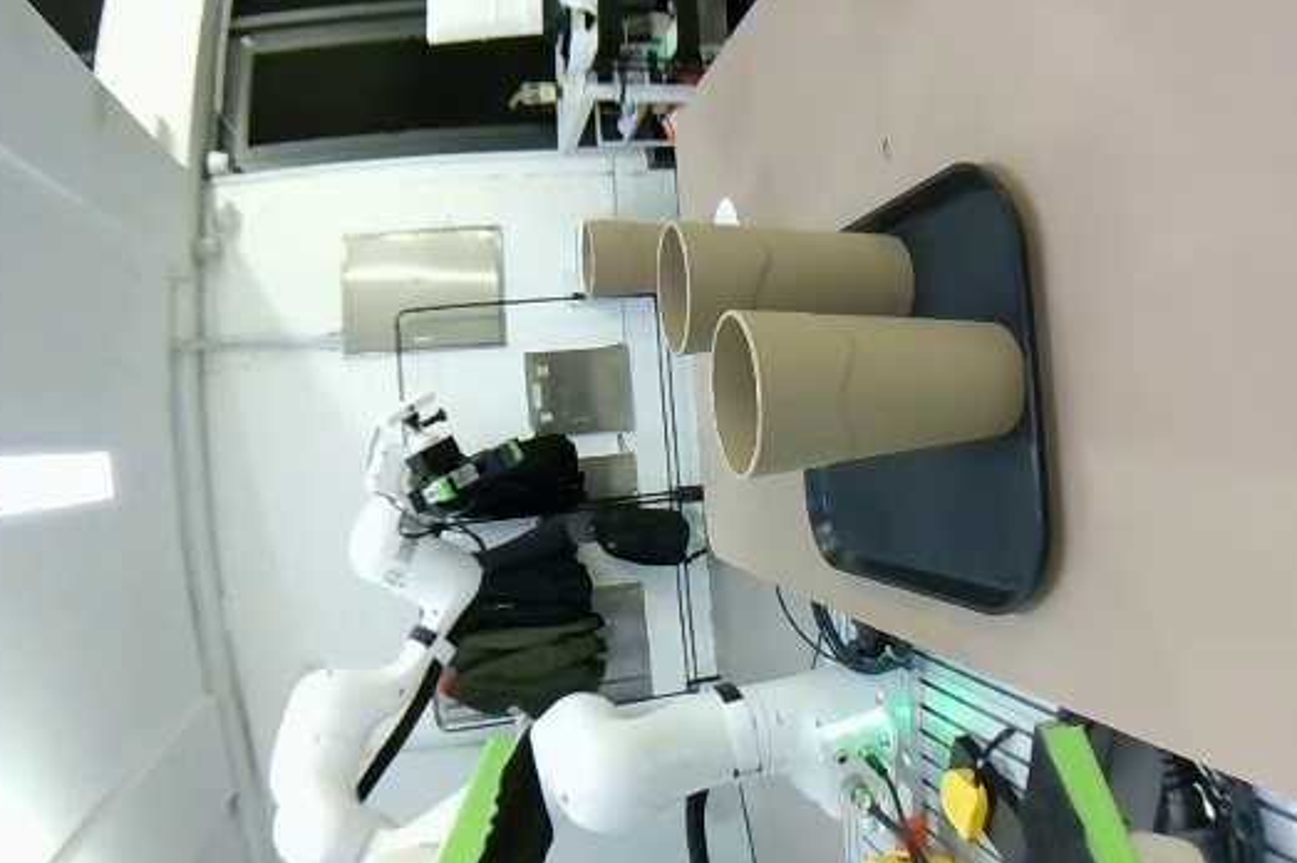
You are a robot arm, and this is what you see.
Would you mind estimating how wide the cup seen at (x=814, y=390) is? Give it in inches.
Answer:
2.8 in.
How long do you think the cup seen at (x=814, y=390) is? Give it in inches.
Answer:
6.8 in.
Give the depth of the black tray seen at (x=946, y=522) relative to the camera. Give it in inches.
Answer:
23.0 in.
